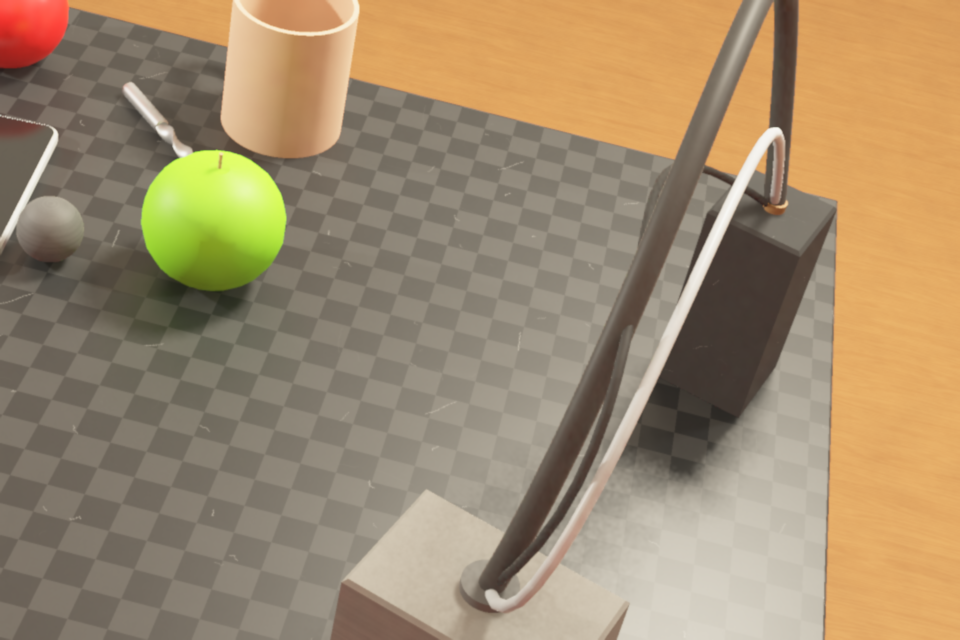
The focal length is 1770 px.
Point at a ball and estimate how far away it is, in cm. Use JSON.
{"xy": [50, 229], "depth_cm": 100.6}
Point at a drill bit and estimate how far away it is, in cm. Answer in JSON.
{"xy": [155, 119], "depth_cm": 114.2}
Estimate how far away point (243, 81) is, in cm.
112.4
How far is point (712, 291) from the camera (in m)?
1.00
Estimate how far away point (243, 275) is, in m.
1.01
